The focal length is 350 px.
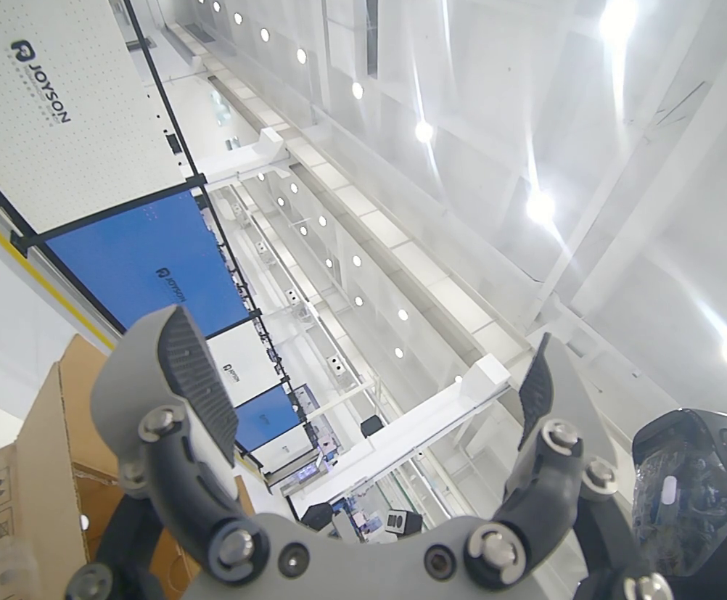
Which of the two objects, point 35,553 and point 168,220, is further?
point 168,220

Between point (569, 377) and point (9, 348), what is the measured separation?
7.237ft

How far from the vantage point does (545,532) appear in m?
0.061

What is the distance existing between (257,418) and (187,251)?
2709 mm

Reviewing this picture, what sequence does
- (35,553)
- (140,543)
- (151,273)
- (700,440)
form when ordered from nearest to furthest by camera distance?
(140,543) < (35,553) < (700,440) < (151,273)

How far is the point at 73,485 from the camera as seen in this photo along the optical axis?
0.208 meters

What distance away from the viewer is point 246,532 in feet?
0.197

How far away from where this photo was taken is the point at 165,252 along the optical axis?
2.439m

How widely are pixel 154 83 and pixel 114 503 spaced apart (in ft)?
7.216

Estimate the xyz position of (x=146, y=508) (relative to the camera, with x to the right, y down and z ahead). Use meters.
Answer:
(-0.049, 0.047, 0.074)

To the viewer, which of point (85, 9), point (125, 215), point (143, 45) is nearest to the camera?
point (85, 9)

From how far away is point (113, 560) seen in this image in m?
0.064

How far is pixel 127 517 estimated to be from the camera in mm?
72

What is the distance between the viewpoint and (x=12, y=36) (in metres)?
1.416

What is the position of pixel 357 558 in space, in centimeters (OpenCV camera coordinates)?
(-0.1, 4.7, 5.9)

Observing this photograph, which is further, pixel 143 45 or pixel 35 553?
pixel 143 45

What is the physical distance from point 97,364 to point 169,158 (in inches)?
82.95

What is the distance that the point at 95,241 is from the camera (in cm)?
214.7

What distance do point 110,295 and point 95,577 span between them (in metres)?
2.953

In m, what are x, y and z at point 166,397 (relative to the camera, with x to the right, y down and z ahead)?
(-0.047, 0.023, 0.081)

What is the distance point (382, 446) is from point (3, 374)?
530.1 cm

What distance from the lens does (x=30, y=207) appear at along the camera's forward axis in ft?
6.105

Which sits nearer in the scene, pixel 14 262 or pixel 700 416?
pixel 700 416
